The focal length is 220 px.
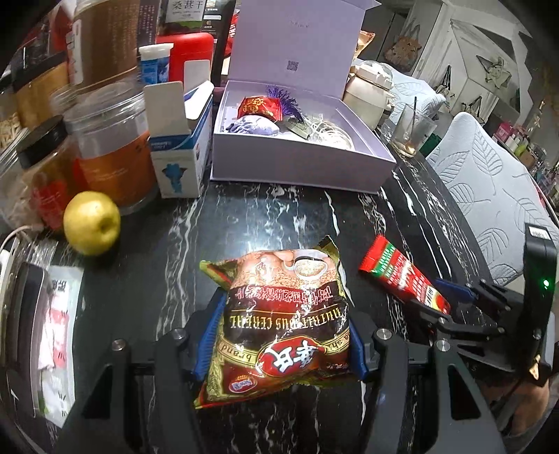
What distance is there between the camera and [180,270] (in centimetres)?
15.6

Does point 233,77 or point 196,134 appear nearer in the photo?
point 196,134

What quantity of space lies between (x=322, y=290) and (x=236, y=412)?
0.347ft

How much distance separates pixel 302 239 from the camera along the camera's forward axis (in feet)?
0.66

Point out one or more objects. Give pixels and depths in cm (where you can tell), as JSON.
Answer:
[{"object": "open lilac box", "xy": [352, 164], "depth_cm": 22.7}, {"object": "red pouch", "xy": [260, 107], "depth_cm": 26.1}, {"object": "patterned chair", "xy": [495, 196]}, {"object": "yellow-green apple", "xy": [93, 223]}, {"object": "glass", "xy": [412, 129]}, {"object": "cream pot", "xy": [370, 90], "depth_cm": 31.6}]

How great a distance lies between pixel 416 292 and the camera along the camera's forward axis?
16.8 centimetres

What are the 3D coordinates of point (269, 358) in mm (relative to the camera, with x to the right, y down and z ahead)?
(-3, 45, 70)

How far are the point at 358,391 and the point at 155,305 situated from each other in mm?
170

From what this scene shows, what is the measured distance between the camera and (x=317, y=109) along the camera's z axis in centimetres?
36.2

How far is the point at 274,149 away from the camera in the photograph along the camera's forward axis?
20.2 centimetres

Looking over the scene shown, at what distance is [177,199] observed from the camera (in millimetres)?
196

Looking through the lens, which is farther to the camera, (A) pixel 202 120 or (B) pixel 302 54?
(B) pixel 302 54

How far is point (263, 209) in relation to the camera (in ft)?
0.69

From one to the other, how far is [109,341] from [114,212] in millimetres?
101

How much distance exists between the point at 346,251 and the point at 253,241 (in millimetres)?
90

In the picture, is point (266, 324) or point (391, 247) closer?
point (266, 324)

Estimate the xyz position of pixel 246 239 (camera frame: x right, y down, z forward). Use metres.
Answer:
(-0.028, 0.003, 0.187)

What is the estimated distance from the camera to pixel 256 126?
0.25 metres
